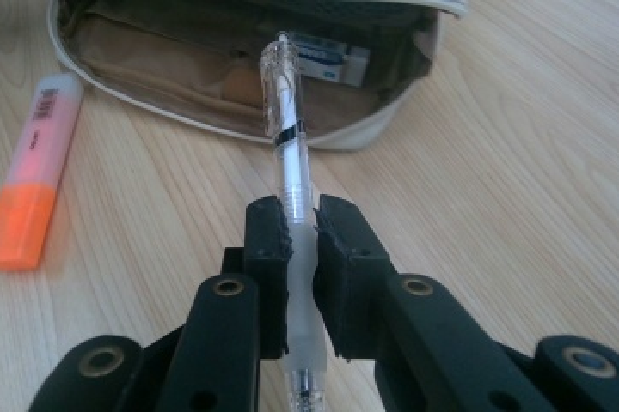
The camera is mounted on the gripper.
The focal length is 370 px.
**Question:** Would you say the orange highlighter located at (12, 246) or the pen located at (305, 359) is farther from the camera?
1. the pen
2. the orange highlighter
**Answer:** 2

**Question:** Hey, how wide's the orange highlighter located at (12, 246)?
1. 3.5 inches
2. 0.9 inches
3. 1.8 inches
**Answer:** 2

